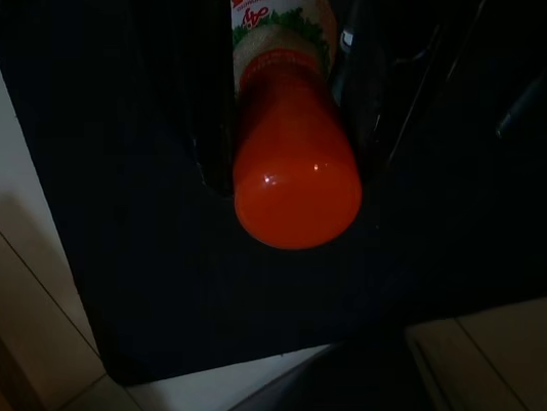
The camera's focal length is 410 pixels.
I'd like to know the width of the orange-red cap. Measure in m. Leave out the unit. 0.022
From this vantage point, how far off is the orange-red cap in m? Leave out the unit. 0.069
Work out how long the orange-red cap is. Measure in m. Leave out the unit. 0.040
